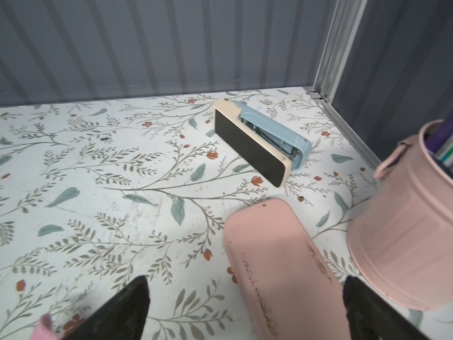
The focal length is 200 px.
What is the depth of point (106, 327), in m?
0.07
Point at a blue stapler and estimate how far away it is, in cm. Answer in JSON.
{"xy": [259, 141], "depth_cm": 24.4}
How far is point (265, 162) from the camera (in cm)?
24.6
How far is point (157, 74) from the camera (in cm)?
39.8
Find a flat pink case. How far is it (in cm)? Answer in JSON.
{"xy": [281, 261], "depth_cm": 16.0}
